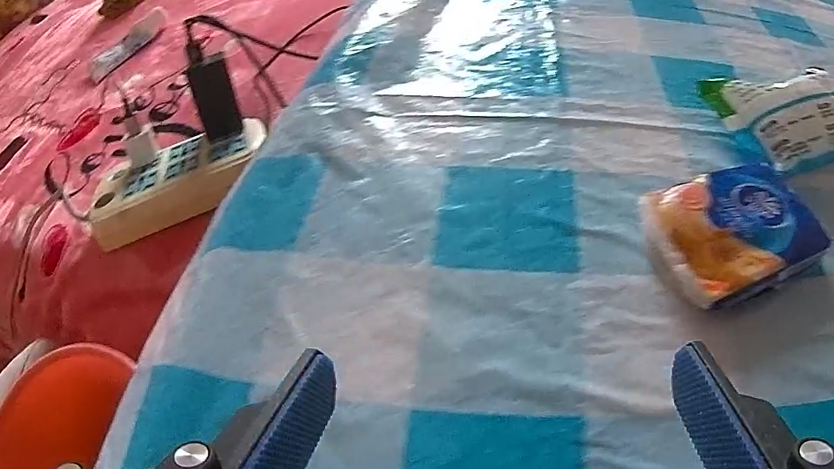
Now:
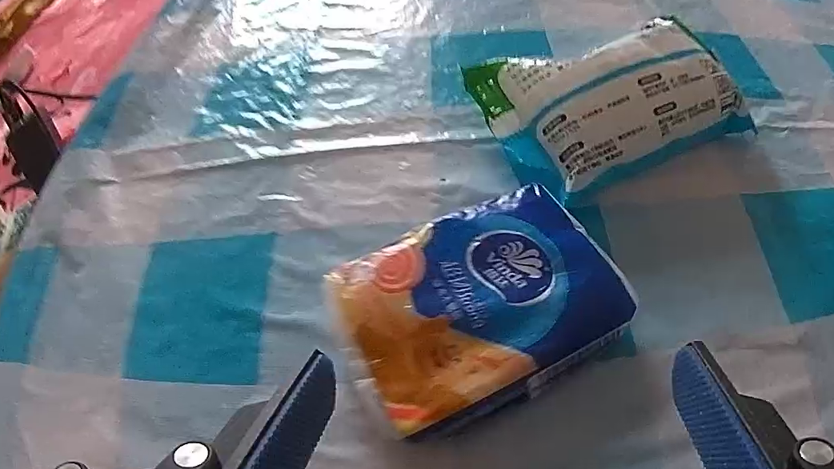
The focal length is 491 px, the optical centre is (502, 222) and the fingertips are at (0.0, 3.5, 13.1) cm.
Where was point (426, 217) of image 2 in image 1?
[687, 174]
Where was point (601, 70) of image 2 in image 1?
[796, 95]
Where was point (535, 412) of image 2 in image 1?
[773, 303]
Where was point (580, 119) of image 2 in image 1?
[786, 124]
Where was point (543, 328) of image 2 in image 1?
[785, 243]
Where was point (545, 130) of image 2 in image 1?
[762, 129]
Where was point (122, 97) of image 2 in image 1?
[374, 49]
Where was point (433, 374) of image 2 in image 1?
[724, 264]
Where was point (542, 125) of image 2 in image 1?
[759, 125]
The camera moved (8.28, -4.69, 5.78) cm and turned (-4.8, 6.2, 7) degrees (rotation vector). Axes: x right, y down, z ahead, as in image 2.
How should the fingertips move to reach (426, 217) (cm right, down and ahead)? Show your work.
Match in image 1: (687, 174)
Lens distortion: small
Corrected for the turn = (687, 174) rotated by (4.8, -6.2, -7) degrees = (621, 116)
Shift in x = 621 - 426 = 195 px
Pixels from centre = 621 - 502 = 119 px
Depth = (focal length * move right - pixels from centre * move ahead) / shift = (491 * 8.28 - 119 * 5.78) / 195 = (4065.48 - 687.82) / 195 = 3377.66 / 195 = 17.3 cm
Right of the camera = (x - centre x) * depth / focal length = (426 - 502) * 17.3 / 491 = -2.7 cm
Down from the camera = (y - centre y) * depth / focal length = (217 - 222) * 17.3 / 491 = -0.2 cm
From the fingertips = (right, down, depth) - fingertips = (-2.7, -0.2, 17.3) - (0.0, 3.5, 13.1) = (-2.7, -3.7, 4.2) cm
Is that point where the fingertips would close? no
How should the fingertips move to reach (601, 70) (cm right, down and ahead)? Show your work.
Match in image 1: (796, 95)
Lens distortion: too large to triangulate
Estimated depth: about 16.5 cm
Right of the camera: about 3.5 cm
Down from the camera: about -5.3 cm
From the fingertips = (right, down, depth) - fingertips = (3.5, -5.3, 16.5) - (0.0, 3.5, 13.1) = (3.5, -8.8, 3.4) cm
Is that point where the fingertips would close? no
